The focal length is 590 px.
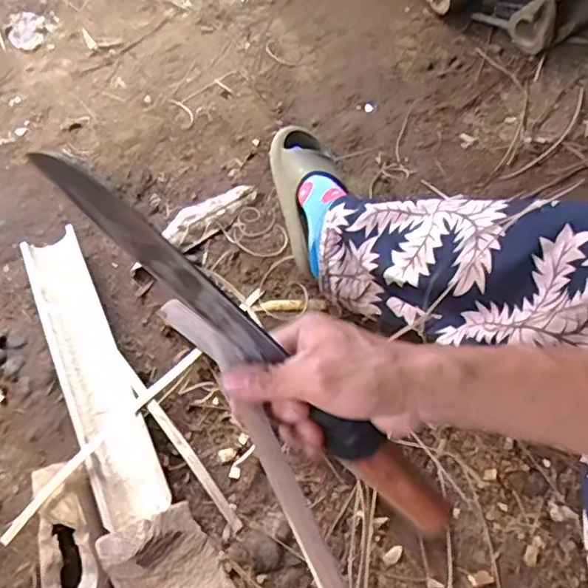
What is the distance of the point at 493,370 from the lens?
1.108 feet

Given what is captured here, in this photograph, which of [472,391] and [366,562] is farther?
[366,562]

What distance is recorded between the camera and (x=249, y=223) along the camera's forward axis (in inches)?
35.03

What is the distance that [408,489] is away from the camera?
1.266 ft

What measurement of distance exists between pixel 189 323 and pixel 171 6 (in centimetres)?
70.2

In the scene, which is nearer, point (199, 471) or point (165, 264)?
point (165, 264)

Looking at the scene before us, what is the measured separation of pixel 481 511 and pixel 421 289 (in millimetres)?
265

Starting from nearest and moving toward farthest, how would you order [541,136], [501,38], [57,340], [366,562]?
[366,562] → [57,340] → [541,136] → [501,38]

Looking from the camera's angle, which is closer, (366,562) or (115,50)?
(366,562)

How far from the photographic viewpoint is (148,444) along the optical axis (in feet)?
2.28

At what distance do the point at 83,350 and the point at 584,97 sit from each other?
90.6 centimetres

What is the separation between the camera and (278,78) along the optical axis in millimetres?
1058

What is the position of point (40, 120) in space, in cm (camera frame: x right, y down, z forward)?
(-43.8, -29.9, 102.2)

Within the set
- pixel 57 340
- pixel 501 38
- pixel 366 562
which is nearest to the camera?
pixel 366 562

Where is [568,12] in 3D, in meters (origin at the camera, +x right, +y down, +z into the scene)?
(0.513, -0.526, 1.106)

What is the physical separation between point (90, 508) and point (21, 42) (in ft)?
2.95

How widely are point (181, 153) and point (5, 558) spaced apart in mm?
627

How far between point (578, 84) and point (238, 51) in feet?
1.98

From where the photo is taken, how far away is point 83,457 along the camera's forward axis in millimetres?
690

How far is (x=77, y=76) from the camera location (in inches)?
42.32

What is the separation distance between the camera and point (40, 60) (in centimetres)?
109.6

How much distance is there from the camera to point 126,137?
3.247 feet

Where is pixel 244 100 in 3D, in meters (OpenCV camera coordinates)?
(-0.087, -0.336, 1.029)
